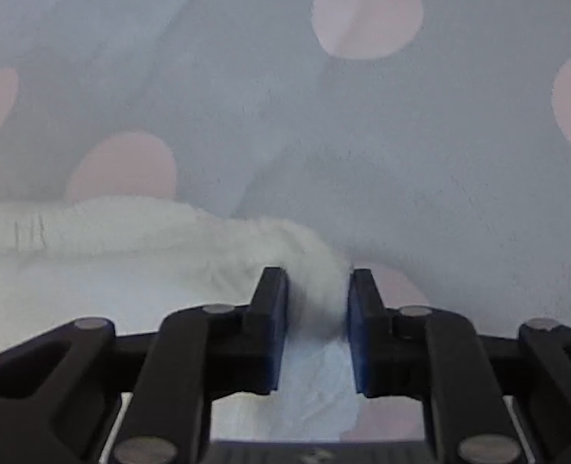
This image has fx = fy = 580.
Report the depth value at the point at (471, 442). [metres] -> Roughly 0.061 m from the viewpoint.
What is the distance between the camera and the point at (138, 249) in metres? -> Approximately 0.234 m.
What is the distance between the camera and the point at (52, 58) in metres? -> Its depth is about 0.357 m.
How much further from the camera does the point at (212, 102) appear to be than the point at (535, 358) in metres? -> Roughly 0.228 m farther from the camera.
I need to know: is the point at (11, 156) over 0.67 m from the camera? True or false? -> false
